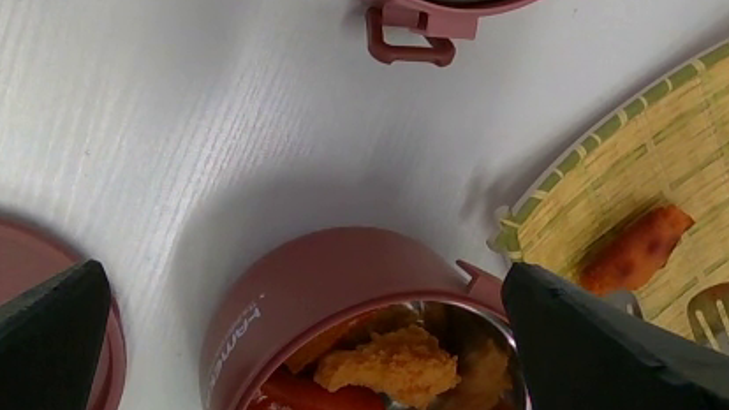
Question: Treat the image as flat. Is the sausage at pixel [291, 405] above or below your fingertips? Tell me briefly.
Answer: The sausage at pixel [291, 405] appears below the fingertips in the image.

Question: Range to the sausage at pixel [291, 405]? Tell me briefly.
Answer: Looks like 13.0 in.

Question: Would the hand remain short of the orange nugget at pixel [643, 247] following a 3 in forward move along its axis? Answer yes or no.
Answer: Yes.

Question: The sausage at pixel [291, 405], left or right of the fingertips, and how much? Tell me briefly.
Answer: About 0.5 in left, I think.

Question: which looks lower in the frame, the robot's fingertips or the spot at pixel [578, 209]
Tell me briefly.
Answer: In the frame, the robot's fingertips appear lower than the spot at pixel [578, 209].

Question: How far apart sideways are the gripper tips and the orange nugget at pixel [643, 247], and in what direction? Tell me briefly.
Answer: Around 6.9 in right.

